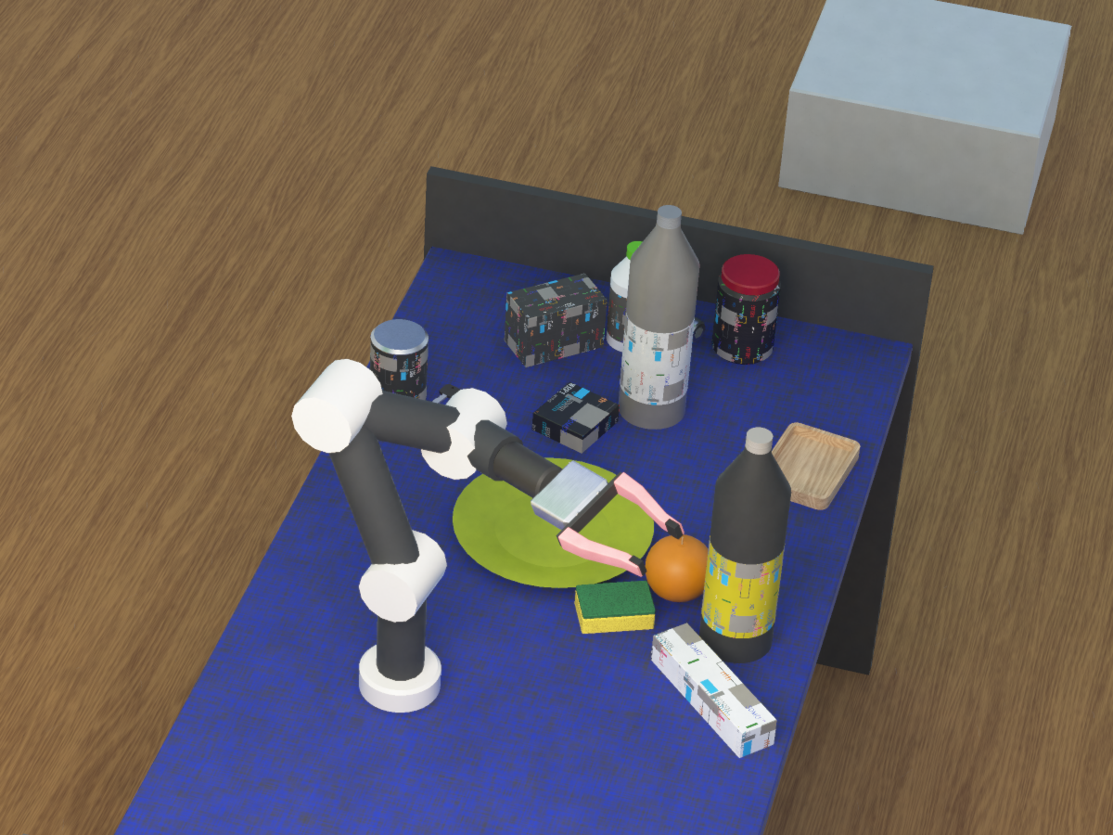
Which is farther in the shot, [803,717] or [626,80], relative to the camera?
[626,80]

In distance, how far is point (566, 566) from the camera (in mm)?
3888

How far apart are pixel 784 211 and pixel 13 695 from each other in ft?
5.789

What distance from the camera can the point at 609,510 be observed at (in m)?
3.971

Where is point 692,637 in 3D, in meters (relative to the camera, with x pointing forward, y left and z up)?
(3.743, -0.160, -0.260)

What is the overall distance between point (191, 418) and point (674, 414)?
46.96 inches

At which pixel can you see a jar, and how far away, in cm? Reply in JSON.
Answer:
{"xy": [746, 309], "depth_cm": 417.3}

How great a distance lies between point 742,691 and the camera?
3.675 metres

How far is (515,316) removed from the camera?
4194mm

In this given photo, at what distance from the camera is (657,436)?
4.105 metres

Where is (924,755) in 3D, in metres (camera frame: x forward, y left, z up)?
(4.538, -0.525, -0.483)

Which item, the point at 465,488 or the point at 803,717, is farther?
the point at 803,717

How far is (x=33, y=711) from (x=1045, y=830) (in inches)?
56.53

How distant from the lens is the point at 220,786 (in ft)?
11.697

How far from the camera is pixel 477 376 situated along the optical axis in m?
4.185

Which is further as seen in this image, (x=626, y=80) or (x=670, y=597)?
(x=626, y=80)

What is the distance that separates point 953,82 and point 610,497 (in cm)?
228.5

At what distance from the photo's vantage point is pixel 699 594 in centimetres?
382.8
